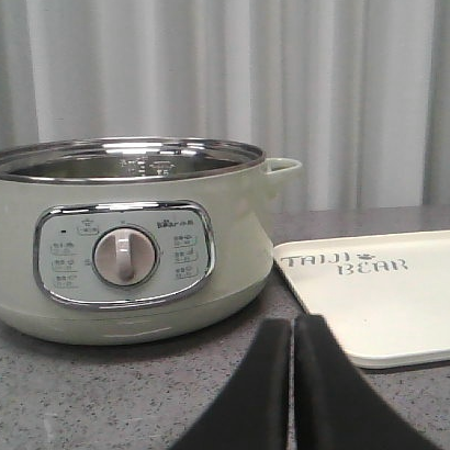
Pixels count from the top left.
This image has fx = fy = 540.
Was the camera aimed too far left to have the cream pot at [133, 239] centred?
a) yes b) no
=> b
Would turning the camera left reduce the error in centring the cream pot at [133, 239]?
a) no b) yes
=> b
